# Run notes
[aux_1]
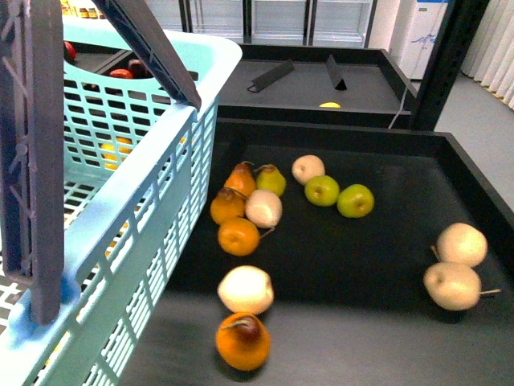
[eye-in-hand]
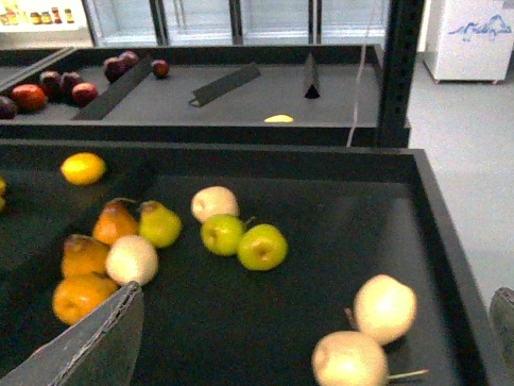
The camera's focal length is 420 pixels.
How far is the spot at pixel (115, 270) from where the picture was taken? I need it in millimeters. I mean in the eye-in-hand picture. about 657 millimeters
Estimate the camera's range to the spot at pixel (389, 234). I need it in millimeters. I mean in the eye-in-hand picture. about 758 millimeters
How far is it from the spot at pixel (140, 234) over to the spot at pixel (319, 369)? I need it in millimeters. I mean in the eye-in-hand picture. about 411 millimeters
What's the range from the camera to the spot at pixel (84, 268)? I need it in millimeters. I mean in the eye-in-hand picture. about 669 millimeters
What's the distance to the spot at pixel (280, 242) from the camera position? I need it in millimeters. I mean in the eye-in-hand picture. about 680 millimeters
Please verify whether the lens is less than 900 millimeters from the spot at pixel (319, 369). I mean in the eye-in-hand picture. yep
